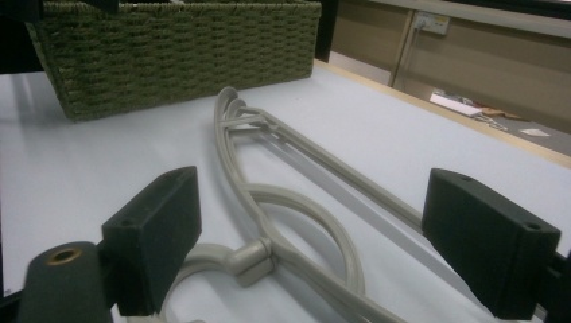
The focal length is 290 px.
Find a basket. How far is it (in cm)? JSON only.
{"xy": [155, 55], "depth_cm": 35.2}
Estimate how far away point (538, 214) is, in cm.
26.5
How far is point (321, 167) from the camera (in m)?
0.301
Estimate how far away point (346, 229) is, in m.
0.233
